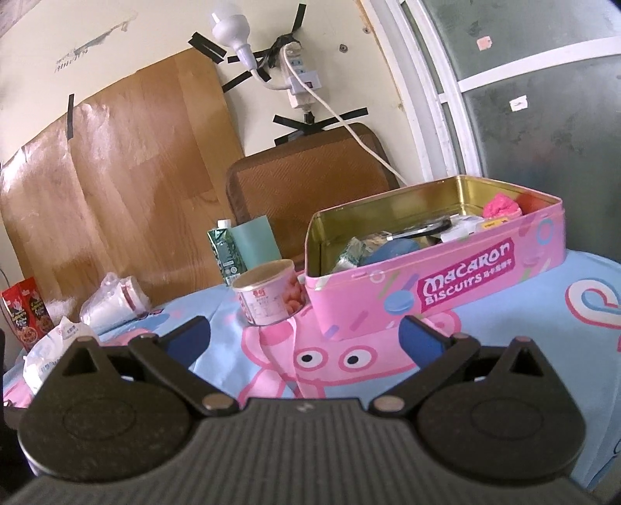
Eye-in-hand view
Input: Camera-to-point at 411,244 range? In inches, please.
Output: 13.8
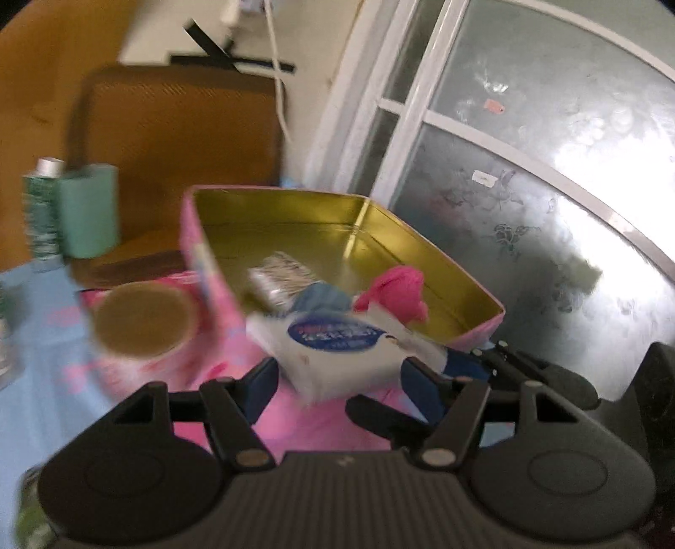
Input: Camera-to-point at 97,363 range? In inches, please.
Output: 7.8
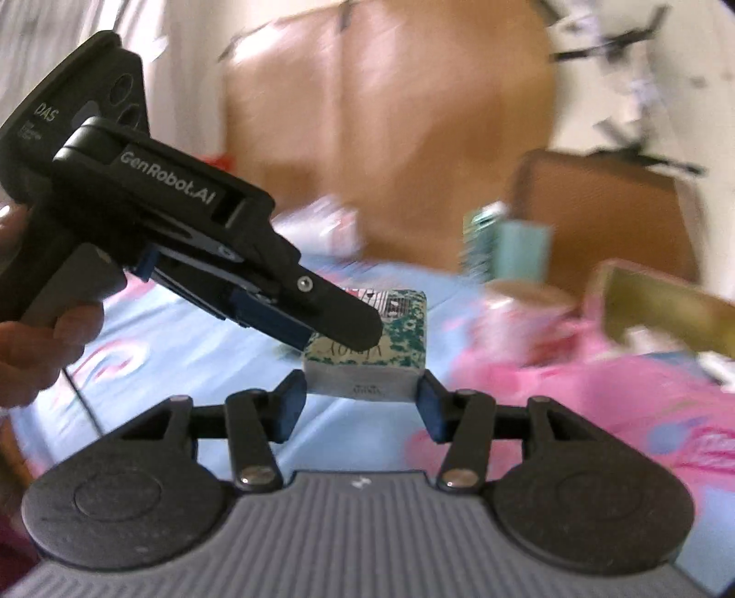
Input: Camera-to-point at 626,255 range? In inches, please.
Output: 16.7
